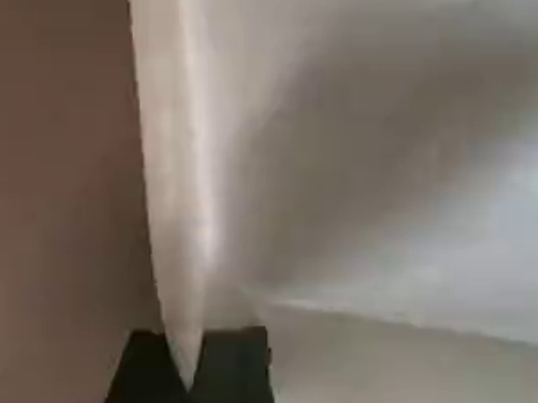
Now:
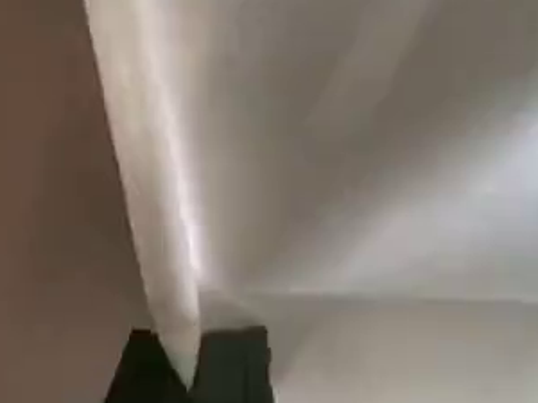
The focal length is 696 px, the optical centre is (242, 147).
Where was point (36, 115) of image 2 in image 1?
out of view
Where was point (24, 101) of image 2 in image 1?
out of view
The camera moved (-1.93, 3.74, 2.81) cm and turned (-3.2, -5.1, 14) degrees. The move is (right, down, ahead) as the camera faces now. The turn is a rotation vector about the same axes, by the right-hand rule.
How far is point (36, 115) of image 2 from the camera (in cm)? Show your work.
Same point in image 1: out of view, so can't triangulate
Depth by eye ≈ 16.7 cm
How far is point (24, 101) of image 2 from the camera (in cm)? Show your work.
Same point in image 1: out of view, so can't triangulate
Depth by eye ≈ 16.6 cm
